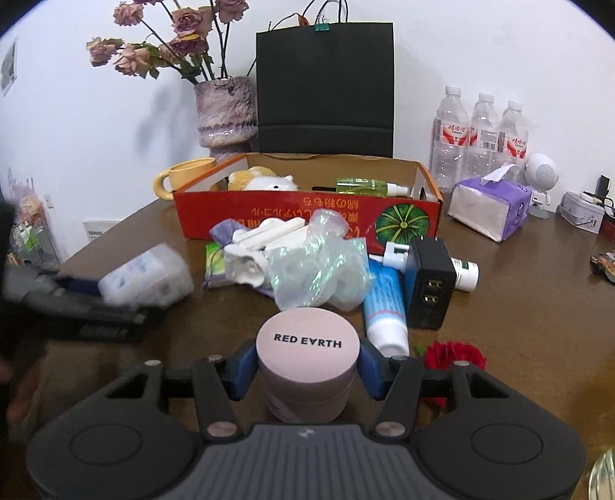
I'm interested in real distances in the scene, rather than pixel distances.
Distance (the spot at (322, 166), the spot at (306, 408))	445 mm
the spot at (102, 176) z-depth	800 mm
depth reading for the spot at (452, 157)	467 mm
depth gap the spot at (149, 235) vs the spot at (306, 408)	281 mm
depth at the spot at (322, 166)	479 mm
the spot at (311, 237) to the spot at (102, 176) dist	991 mm
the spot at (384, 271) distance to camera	260 mm
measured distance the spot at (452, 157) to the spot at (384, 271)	370 mm
